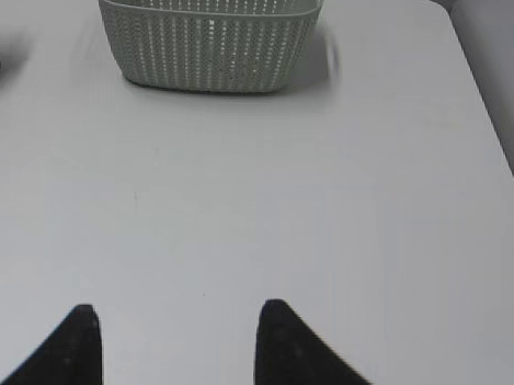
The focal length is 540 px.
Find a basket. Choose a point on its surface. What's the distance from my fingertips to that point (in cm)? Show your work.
Where the fingertips would meet: at (182, 346), depth ≈ 12.1 cm
Basket: at (189, 40), depth ≈ 48.3 cm
Forward = object depth - fingertip depth = 48.3 - 12.1 = 36.2 cm
Right of the fingertips ≈ 0.3 cm
Down from the fingertips ≈ -19.8 cm
Total distance = √(forward² + right² + down²) = √(36.2² + 0.3² + (-19.8)²) = 41.3 cm
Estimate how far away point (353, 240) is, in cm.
42.3
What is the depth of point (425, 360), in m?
0.362
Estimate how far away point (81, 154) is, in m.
0.481
